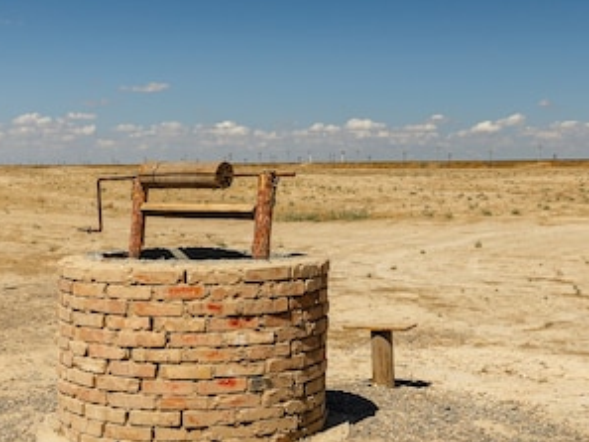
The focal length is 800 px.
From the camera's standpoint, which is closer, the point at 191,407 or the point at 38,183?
the point at 191,407

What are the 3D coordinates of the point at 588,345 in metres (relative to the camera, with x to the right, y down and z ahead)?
(4.91, 2.10, 13.28)

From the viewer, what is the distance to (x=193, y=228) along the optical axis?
32744mm

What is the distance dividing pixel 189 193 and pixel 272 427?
56153mm

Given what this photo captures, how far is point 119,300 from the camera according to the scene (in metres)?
7.25

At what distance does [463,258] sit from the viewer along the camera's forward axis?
23558 mm

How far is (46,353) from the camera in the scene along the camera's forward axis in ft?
40.1

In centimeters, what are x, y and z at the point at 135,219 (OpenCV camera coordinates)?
(-169, -1, 853)

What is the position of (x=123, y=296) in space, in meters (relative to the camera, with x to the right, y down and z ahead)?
(-1.55, 0.69, 7.23)

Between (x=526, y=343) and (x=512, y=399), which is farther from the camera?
(x=526, y=343)

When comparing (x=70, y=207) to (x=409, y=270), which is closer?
(x=409, y=270)

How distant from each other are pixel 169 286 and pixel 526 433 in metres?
4.27

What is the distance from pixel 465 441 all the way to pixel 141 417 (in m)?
3.35

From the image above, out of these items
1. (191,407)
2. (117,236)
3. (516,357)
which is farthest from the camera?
(117,236)

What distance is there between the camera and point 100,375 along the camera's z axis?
734cm

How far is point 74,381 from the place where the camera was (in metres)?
7.56

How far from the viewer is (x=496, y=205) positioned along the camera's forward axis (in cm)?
4068

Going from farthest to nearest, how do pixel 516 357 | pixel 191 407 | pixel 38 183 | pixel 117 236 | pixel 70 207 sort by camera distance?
pixel 38 183 > pixel 70 207 > pixel 117 236 > pixel 516 357 > pixel 191 407

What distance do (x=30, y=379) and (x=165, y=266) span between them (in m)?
4.62

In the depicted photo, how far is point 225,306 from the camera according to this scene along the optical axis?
7202 millimetres

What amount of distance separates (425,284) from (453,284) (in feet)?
2.22

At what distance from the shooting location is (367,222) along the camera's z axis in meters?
34.3

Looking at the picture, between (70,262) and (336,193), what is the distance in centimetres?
4266
